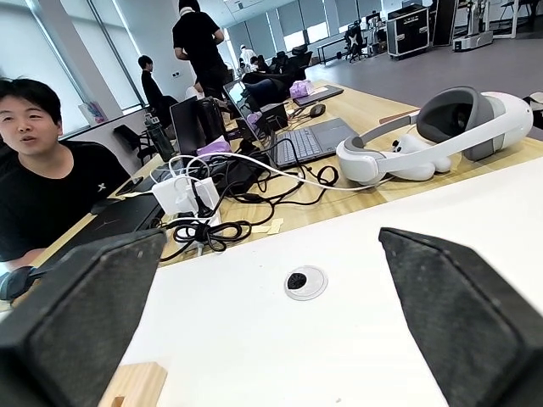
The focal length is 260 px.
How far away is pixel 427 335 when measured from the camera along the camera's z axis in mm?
70

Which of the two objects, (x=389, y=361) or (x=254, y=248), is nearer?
(x=389, y=361)

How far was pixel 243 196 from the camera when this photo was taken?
24.02 inches

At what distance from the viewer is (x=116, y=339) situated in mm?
68

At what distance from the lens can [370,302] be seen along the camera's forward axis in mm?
282

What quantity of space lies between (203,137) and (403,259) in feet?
3.48

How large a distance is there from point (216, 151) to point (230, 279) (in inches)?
26.01

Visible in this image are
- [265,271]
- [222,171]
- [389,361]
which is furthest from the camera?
[222,171]

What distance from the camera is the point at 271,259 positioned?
39.2 centimetres

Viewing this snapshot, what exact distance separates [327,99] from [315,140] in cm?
66.1

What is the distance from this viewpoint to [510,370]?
4.6 centimetres

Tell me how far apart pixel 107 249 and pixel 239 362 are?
24.8 cm

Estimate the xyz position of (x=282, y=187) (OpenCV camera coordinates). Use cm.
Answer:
(2.6, -7.3, 61.3)

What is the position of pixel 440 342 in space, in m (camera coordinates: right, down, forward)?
(0.043, 0.031, 0.065)

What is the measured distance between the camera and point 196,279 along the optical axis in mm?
407

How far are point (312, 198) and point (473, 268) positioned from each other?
18.32 inches

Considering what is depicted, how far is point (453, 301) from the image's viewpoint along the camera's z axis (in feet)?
0.20

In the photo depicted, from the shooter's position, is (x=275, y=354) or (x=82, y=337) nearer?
(x=82, y=337)

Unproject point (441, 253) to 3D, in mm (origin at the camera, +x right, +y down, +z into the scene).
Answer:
(44, 9, 67)

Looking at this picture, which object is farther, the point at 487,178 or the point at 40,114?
the point at 40,114

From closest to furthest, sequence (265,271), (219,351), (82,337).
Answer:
1. (82,337)
2. (219,351)
3. (265,271)

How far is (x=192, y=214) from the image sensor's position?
53.3 centimetres

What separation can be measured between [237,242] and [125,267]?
402mm
